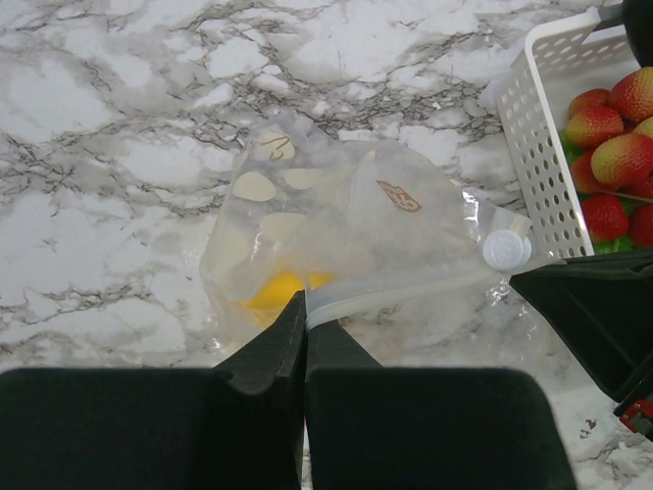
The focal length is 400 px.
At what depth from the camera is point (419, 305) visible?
37.1 cm

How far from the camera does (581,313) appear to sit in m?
0.200

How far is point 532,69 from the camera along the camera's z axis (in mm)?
303

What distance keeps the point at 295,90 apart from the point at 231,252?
0.557 ft

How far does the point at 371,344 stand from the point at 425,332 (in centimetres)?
5.1

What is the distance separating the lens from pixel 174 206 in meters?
0.378

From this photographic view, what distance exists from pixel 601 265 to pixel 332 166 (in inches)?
9.61

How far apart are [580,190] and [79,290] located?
452 mm

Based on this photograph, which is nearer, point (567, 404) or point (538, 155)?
point (538, 155)

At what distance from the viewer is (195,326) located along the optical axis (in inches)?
14.51

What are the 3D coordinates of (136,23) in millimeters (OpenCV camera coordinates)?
(-193, -225, 393)

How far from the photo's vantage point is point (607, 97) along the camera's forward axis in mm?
332

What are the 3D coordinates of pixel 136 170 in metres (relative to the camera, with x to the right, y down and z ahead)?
(-0.185, -0.076, 0.380)

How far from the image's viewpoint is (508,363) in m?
0.366

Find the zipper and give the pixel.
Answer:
[408,289]

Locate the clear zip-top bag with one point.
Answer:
(347, 214)

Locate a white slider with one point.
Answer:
(507, 248)

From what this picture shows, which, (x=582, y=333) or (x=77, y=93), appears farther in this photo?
(x=77, y=93)

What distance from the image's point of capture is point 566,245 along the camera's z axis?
0.319 meters
